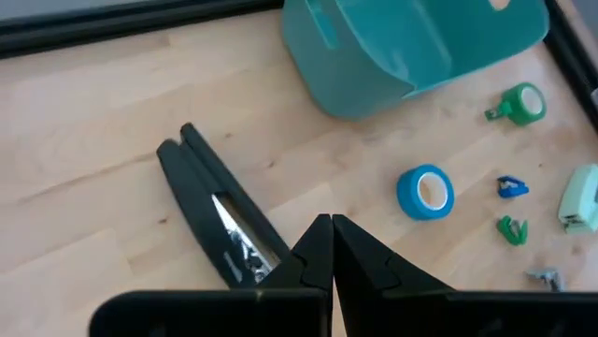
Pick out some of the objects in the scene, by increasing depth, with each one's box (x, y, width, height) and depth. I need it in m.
1. teal plastic bin: [283, 0, 265, 119]; 0.245 m
2. black stapler: [157, 124, 133, 164]; 0.247 m
3. blue tape roll: [396, 164, 59, 56]; 0.351 m
4. green clip: [497, 215, 31, 31]; 0.383 m
5. blue clip: [497, 176, 32, 22]; 0.400 m
6. green clip: [485, 102, 28, 19]; 0.433 m
7. green tape roll: [485, 82, 62, 44]; 0.441 m

